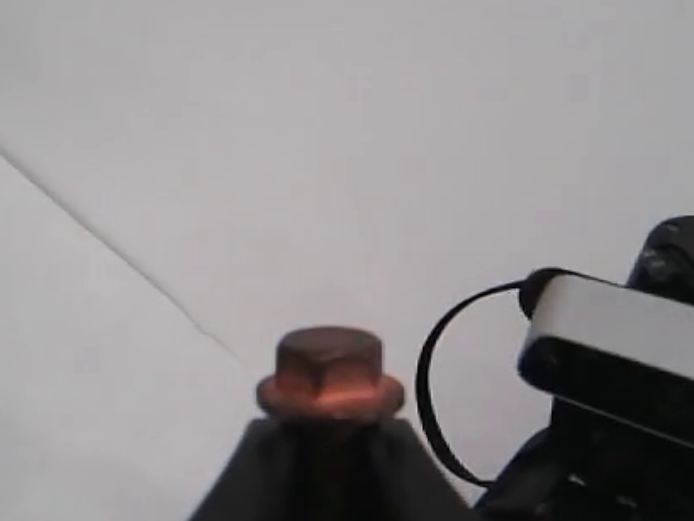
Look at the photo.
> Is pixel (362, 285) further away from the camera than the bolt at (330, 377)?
yes
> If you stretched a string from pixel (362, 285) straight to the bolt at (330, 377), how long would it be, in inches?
23.0in
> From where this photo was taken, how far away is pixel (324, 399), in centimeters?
10.5cm
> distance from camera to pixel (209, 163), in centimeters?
68.5cm
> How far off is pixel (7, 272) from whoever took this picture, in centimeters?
63.8cm
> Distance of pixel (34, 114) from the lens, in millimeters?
709mm
